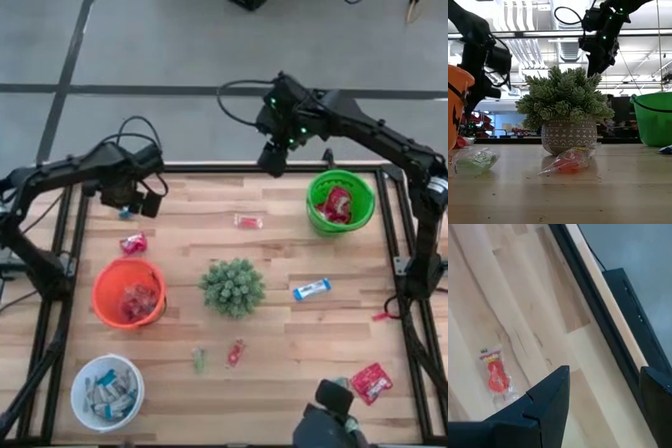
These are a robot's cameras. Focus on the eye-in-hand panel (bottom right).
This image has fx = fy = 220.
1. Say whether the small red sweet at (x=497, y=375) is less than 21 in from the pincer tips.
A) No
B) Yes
B) Yes
